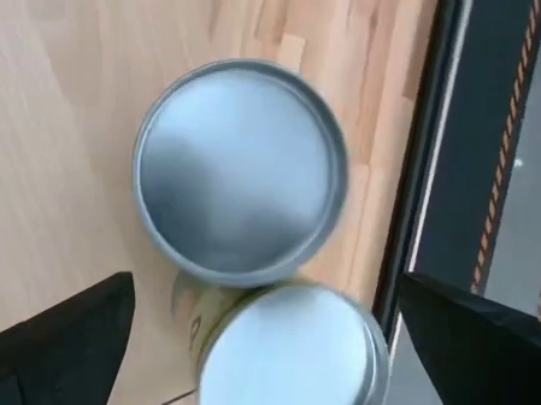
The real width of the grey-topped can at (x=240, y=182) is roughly 7 centimetres.
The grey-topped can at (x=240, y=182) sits 12 centimetres from the camera.
